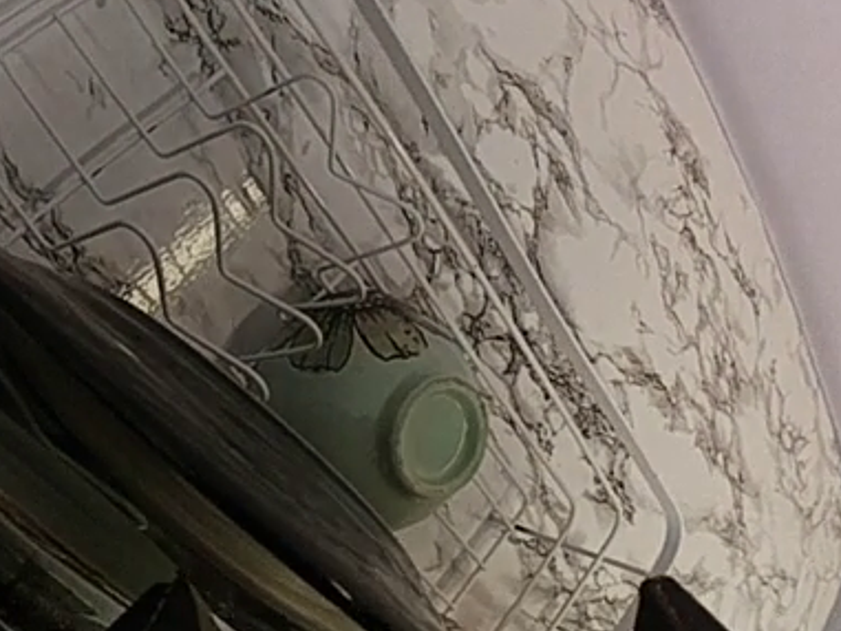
Picture-wise, does getting the small pale green bowl at (385, 398) to the rack at (175, 100) require moving it down or up?
Answer: up
Left or right: which way does the rack at (175, 100) travel to reach the small pale green bowl at (385, 398) in this shot?
Answer: right
After the gripper moves 370 millimeters in its pointing direction, are the fingertips beyond the point level with the rack at (175, 100)? Write 1 for yes and 0 for no.
Answer: 1
i'm wondering: would 300 millimeters forward leave the fingertips short of the small pale green bowl at (385, 398)? Write 1 for yes and 0 for no.
Answer: 0
